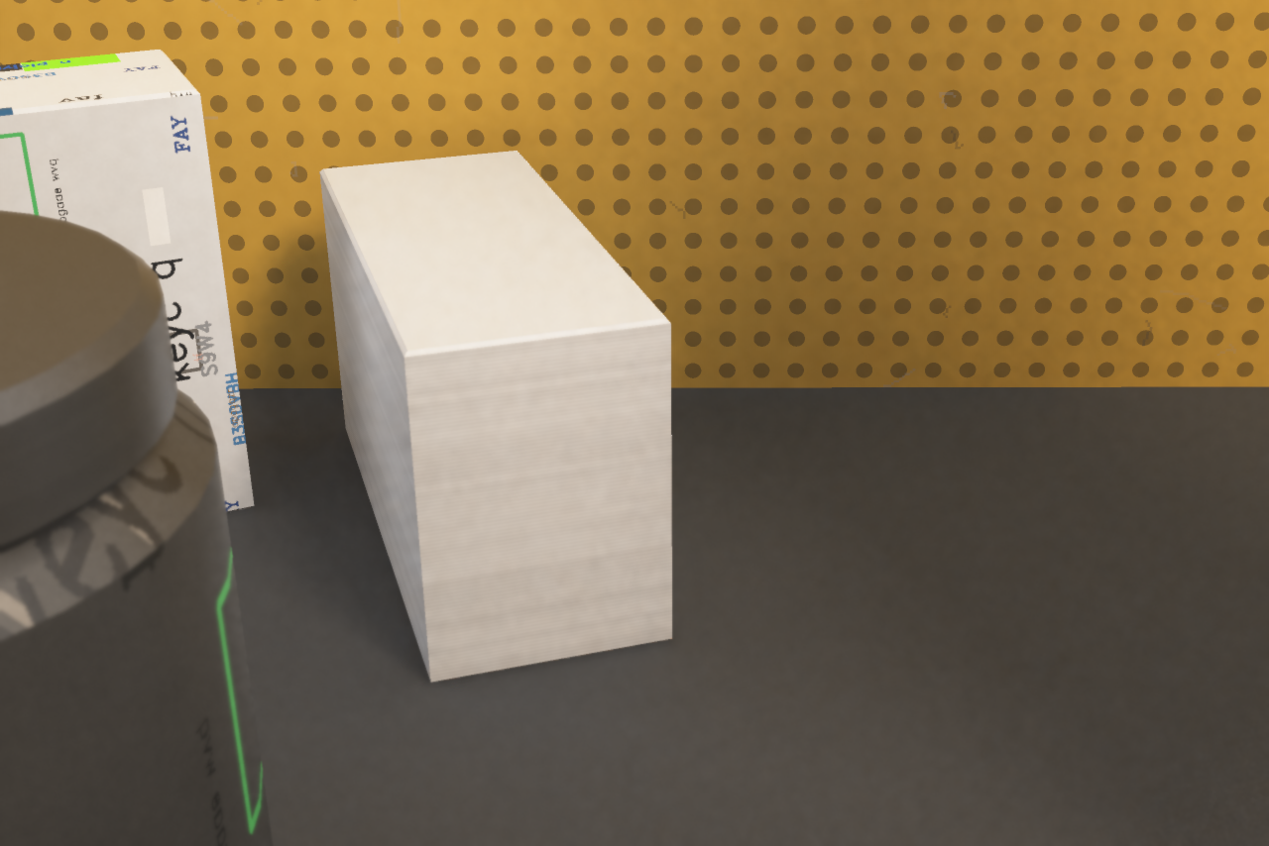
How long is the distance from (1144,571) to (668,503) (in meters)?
0.098

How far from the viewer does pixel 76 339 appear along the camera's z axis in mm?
152

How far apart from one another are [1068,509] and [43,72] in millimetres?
222

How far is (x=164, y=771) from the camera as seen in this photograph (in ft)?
0.532

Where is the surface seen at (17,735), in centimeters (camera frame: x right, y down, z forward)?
(-5.6, 2.8, 14.5)

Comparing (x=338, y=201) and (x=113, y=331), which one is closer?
(x=113, y=331)

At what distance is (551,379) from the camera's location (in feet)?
0.846

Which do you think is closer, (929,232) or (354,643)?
(354,643)

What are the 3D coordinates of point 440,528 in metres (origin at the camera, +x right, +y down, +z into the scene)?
(-0.032, 0.017, 0.263)

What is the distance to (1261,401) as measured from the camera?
1.230ft

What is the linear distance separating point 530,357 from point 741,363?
0.444 feet

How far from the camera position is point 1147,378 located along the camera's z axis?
15.06 inches

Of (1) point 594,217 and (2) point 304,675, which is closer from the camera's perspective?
(2) point 304,675

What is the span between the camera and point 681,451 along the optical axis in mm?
356

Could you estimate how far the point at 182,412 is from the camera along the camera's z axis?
177 mm

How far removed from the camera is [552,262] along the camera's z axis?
0.936 feet

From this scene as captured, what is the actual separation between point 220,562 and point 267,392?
0.724 feet
